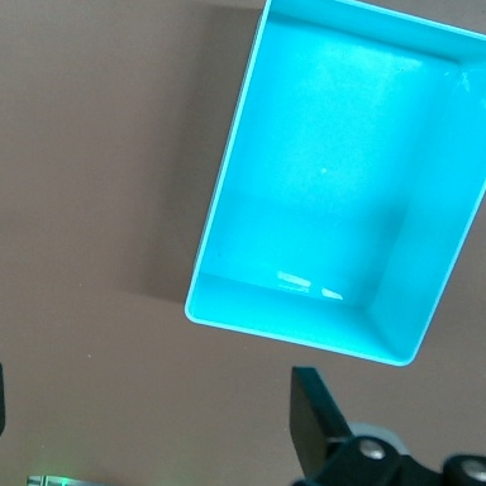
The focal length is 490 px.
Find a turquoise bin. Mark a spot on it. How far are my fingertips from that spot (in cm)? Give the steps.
Where the fingertips would meet: pixel (151, 377), depth ≈ 16.4 cm
Turquoise bin: pixel (376, 114), depth ≈ 53.1 cm
Ahead = object depth - fingertip depth = 53.1 - 16.4 = 36.7 cm
Right of the fingertips ≈ 22.0 cm
Down from the fingertips ≈ -15.2 cm
Distance = √(ahead² + right² + down²) = √(36.7² + 22.0² + (-15.2)²) = 45.4 cm
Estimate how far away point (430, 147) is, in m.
0.54
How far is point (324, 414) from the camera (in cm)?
11.8
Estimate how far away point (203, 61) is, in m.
0.52
